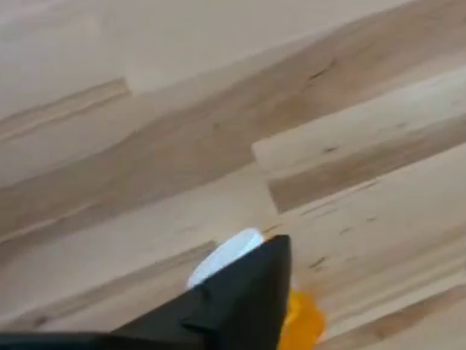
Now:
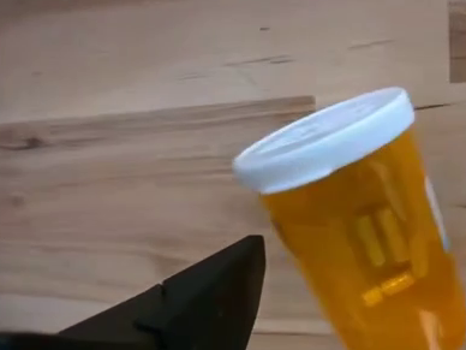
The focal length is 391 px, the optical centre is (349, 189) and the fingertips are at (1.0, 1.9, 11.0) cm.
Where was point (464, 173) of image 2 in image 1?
[301, 252]
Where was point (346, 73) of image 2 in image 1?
[226, 225]
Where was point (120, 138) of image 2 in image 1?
[105, 297]
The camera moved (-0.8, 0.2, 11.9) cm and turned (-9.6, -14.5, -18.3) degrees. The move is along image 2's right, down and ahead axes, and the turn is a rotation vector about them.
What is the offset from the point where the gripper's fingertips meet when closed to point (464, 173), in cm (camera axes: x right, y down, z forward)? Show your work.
In image 1: (301, 252)
Lens distortion: small
Corrected for the turn = (301, 252) rotated by (9.6, 14.5, 18.3) degrees = (392, 184)
Parallax in x = 392 - 464 = -72 px
Pixels from centre = 392 - 349 = 43 px
Depth = (focal length * move right - pixels from centre * move ahead) / parallax = (391 * (-0.8) - 43 * 11.9) / (-72) = (-312.8 - 511.7) / (-72) = -824.5 / (-72) = 11.5 cm
Right of the camera = (x - centre x) * depth / focal length = (464 - 349) * 11.5 / 391 = 3.4 cm
Down from the camera = (y - centre y) * depth / focal length = (173 - 189) * 11.5 / 391 = -0.5 cm
From the fingertips = (right, down, depth) - fingertips = (3.4, -0.5, 11.5) - (1.0, 1.9, 11.0) = (2.4, -2.4, 0.5) cm
Would the fingertips close on that exact spot? no
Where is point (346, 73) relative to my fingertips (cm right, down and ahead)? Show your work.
In image 1: (226, 225)
Lens distortion: small
Corrected for the turn = (226, 225) rotated by (9.6, 14.5, 18.3) degrees = (332, 136)
Parallax in y = 136 - 73 = 63 px
Pixels from centre = 136 - 189 = -53 px
Depth = (focal length * move down - pixels from centre * move ahead) / parallax = (391 * 0.2 - (-53) * 11.9) / 63 = (78.2 - (-630.7)) / 63 = 708.9 / 63 = 11.3 cm
Right of the camera = (x - centre x) * depth / focal length = (346 - 349) * 11.3 / 391 = -0.1 cm
Down from the camera = (y - centre y) * depth / focal length = (73 - 189) * 11.3 / 391 = -3.4 cm
From the fingertips = (right, down, depth) - fingertips = (-0.1, -3.4, 11.3) - (1.0, 1.9, 11.0) = (-1.1, -5.3, 0.3) cm
Would the fingertips close on that exact spot? no
